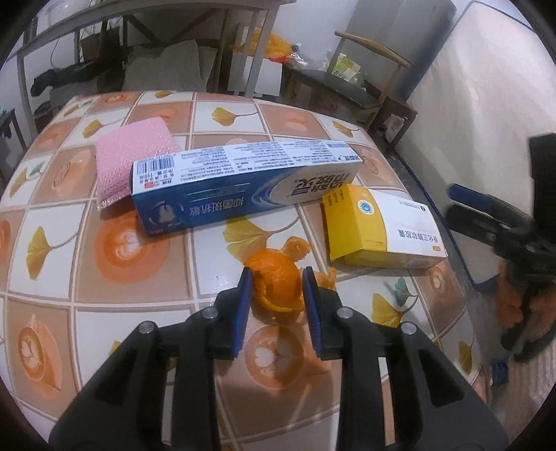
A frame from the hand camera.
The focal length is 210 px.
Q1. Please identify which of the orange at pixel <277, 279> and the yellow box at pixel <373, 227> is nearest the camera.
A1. The orange

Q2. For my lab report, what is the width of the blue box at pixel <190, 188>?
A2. 0.06 m

